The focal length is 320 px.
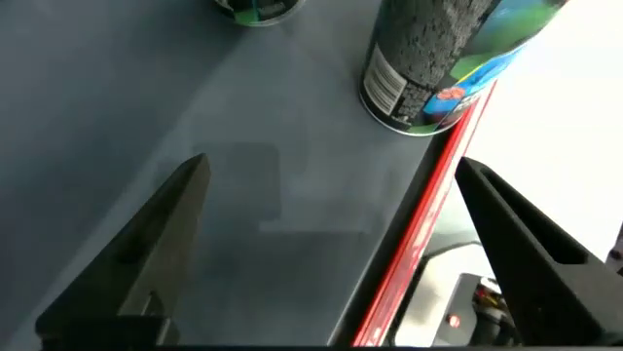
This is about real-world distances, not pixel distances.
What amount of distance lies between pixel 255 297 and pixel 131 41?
17.9 cm

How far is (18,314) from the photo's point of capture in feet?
0.512

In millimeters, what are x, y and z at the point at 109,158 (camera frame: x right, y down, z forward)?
(-115, -13, 179)

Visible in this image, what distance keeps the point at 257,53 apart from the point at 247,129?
0.166 ft

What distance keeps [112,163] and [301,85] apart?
117 millimetres

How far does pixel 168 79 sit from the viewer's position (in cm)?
19.4

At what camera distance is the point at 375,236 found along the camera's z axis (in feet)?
0.531

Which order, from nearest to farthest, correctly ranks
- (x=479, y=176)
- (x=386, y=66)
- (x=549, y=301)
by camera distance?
(x=549, y=301) < (x=479, y=176) < (x=386, y=66)

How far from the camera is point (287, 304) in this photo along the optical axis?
0.507 ft

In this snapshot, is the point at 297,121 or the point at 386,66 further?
the point at 297,121

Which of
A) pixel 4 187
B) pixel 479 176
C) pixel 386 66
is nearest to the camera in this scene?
pixel 479 176

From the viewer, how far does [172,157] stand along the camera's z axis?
178mm

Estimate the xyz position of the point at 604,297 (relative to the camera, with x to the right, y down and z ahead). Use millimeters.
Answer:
(63, 25, 68)

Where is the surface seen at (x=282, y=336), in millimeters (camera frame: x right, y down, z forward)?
(-14, 74, 150)

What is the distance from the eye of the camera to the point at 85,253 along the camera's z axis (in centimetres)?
16.4

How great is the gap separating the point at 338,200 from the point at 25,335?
16.7cm

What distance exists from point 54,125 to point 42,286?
9.2 centimetres

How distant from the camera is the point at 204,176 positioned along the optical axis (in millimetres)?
118

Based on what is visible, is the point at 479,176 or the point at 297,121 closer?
the point at 479,176

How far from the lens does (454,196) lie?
0.179m

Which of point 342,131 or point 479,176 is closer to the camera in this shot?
point 479,176

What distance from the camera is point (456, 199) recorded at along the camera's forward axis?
179 mm

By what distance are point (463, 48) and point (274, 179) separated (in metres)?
0.107
